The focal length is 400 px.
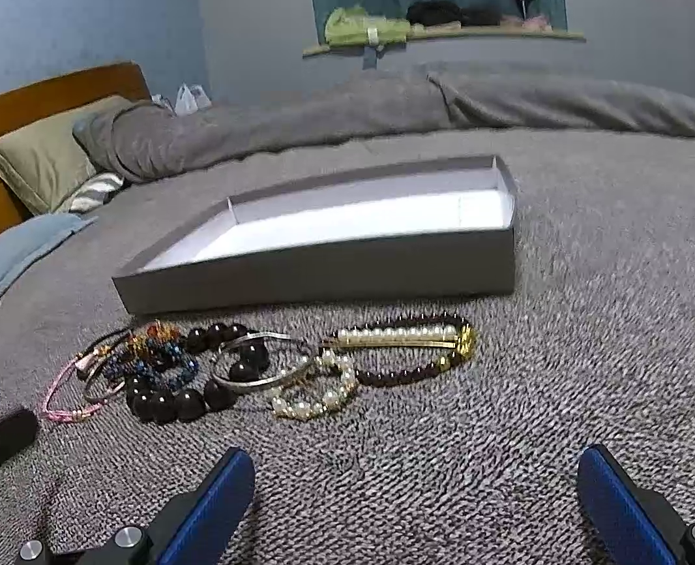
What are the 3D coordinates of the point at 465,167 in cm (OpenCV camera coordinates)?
(10.5, -11.0, 35.3)

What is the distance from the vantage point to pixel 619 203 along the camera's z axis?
28.8cm

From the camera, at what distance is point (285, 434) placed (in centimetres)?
14.1

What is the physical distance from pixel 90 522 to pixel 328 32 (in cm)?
250.1

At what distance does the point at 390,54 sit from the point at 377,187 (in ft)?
6.919

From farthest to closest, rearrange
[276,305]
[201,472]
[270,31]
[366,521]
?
[270,31] > [276,305] > [201,472] > [366,521]

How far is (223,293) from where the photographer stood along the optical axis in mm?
253

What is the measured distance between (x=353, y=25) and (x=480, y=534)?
98.36 inches

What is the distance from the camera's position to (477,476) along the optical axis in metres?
0.105

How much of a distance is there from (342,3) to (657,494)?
282.8 centimetres

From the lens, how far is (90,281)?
16.94 inches

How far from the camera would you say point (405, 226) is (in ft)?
1.028

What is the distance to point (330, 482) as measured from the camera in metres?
0.117

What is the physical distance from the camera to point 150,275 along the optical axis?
26.6 cm

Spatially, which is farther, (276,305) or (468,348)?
(276,305)

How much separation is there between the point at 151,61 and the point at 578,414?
2.382 m

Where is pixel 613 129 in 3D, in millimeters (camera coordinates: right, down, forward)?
(492, -320, 612)

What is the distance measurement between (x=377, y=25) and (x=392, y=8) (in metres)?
0.590

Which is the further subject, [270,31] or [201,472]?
[270,31]

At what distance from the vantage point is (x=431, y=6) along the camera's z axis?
1.951 metres

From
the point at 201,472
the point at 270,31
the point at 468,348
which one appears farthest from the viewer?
the point at 270,31

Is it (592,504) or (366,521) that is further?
(366,521)

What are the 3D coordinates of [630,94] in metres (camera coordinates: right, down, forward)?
(0.537, -0.407, 0.594)
